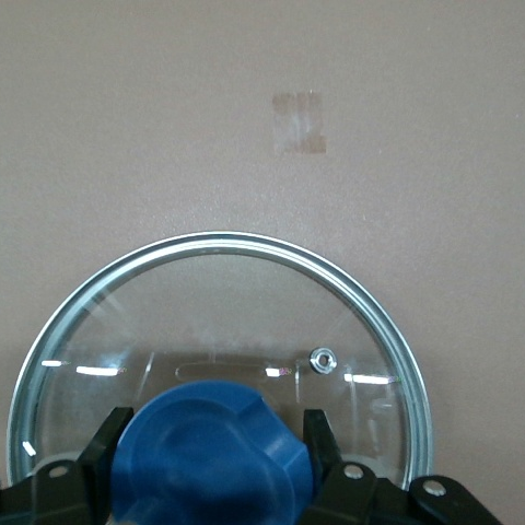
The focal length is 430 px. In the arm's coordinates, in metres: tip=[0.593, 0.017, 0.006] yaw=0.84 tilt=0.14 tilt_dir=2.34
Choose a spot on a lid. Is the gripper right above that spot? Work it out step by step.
Lid: pixel (245, 308)
Spot straight below the gripper: (218, 427)
Error right in the picture: about 0.011 m
Error up in the picture: about 0.045 m
Picture right, in the arm's axes = (cos(yaw), sin(yaw)) = (cos(0.84), sin(0.84)) = (0.667, 0.745)
Picture up, in the arm's axes = (-sin(yaw), cos(yaw)) = (-0.745, 0.667)
Move = error right * picture right + error up * picture up = 0.011 * (0.667, 0.745) + 0.045 * (-0.745, 0.667) = (-0.026, 0.038) m
Goal = tip + move = (0.593, 0.017) + (-0.026, 0.038) = (0.567, 0.055) m
Length of the move = sqrt((-0.026)^2 + 0.038^2) = 0.046 m
Lined up (within 0.02 m)? 0.046 >= 0.02, so no
